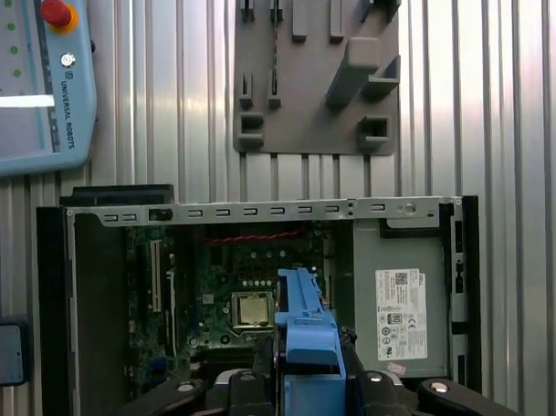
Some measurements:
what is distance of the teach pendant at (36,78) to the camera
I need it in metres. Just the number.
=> 0.428
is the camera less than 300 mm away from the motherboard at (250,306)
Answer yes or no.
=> no
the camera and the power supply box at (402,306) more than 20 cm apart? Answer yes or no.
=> yes
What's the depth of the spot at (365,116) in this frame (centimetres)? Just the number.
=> 42.0
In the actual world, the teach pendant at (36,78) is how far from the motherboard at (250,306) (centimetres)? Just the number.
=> 37.3
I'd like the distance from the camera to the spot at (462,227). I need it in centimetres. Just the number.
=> 29.6
